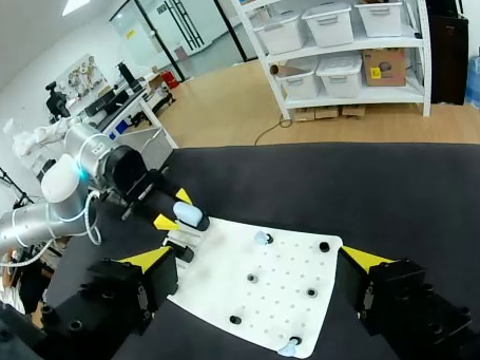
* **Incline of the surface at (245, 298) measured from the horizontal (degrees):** 1
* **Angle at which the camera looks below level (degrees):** 41
